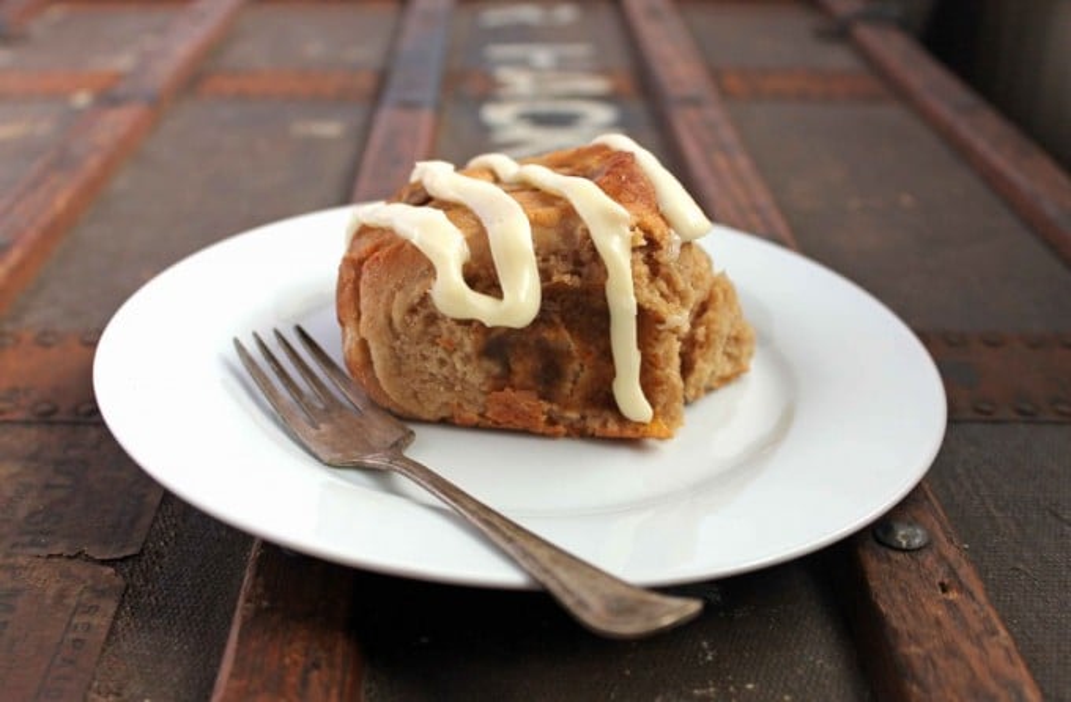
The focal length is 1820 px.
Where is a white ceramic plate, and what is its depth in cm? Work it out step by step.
Pixel: (572, 491)
Edges: (100, 403), (931, 454)
Apparent size = sqrt((931 - 100)^2 + (454 - 403)^2) = 833 px
Physical size ≈ 20.2 cm
Depth = focal length * physical size / apparent size = 1820 * 20.2 / 833 = 44.1 cm
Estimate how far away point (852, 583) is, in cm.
41.5
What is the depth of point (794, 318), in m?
0.508
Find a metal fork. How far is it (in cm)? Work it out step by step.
Pixel: (386, 452)
Edges: (235, 345), (667, 628)
Apparent size = sqrt((667 - 235)^2 + (628 - 345)^2) = 516 px
Physical size ≈ 11.5 cm
Depth = focal length * physical size / apparent size = 1820 * 11.5 / 516 = 40.6 cm
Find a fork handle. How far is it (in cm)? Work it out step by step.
Pixel: (558, 564)
Edges: (369, 457), (671, 627)
Apparent size = sqrt((671 - 369)^2 + (627 - 457)^2) = 347 px
Physical size ≈ 7.2 cm
Depth = focal length * physical size / apparent size = 1820 * 7.2 / 347 = 37.8 cm
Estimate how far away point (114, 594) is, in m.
0.415
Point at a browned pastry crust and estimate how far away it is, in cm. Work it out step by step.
Pixel: (564, 321)
Edges: (344, 325), (737, 312)
Apparent size = sqrt((737 - 344)^2 + (325 - 312)^2) = 393 px
Physical size ≈ 10.0 cm
Depth = focal length * physical size / apparent size = 1820 * 10.0 / 393 = 46.3 cm
